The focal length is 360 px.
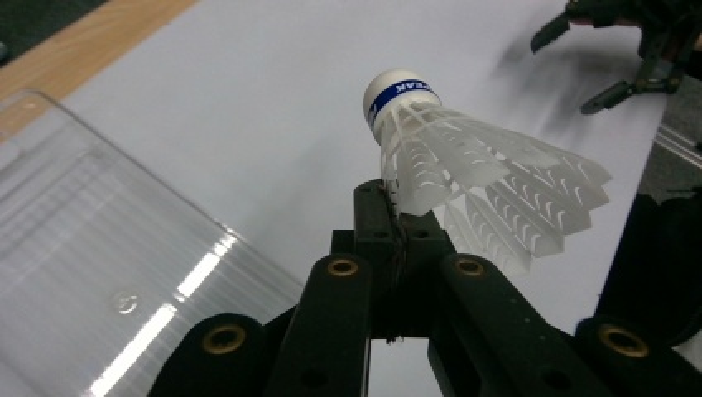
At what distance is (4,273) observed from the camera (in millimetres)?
265

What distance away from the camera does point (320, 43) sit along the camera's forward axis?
0.389m

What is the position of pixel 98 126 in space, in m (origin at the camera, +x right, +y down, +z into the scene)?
(-0.228, -0.065, 0.321)

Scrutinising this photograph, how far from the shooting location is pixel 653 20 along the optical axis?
0.314 meters

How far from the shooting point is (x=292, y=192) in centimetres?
31.6

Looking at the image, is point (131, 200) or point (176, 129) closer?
point (131, 200)

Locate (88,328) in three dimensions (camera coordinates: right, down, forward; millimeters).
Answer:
(-189, 94, 257)

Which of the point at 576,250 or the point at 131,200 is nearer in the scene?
the point at 131,200

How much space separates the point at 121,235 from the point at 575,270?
15.17 inches

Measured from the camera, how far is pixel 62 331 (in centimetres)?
25.4

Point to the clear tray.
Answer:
(108, 248)

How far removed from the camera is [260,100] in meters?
0.351

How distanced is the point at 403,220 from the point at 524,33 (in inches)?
17.54

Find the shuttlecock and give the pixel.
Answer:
[462, 157]

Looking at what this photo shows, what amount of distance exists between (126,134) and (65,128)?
0.053 metres

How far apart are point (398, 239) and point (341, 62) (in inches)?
13.15

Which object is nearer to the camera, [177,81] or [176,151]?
[176,151]

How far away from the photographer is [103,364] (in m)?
0.249

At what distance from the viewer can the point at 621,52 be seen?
442 millimetres
